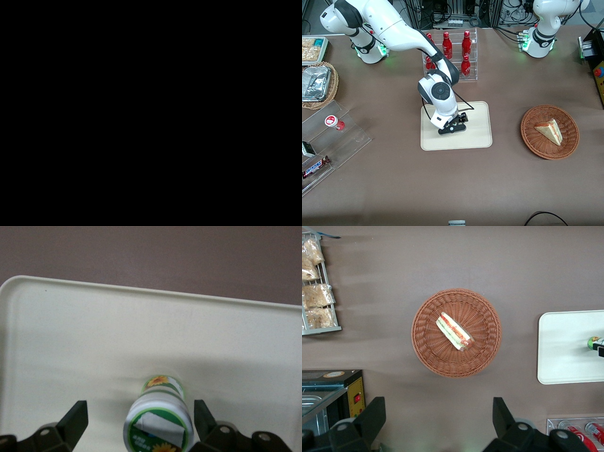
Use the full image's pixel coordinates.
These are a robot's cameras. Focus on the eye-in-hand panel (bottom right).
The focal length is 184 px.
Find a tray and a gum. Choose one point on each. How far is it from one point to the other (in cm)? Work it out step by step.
Tray: pixel (566, 348), depth: about 63.6 cm
Gum: pixel (594, 341), depth: about 63.9 cm
Difference in the image plane: about 10.4 cm
Depth difference = 63.9 - 63.6 = 0.3 cm
Straight-line distance = sqrt(difference in the image plane^2 + depth difference^2) = sqrt(10.4^2 + 0.3^2) = 10.4 cm
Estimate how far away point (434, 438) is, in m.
0.680
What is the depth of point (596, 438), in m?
0.637
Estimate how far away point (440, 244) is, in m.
0.578
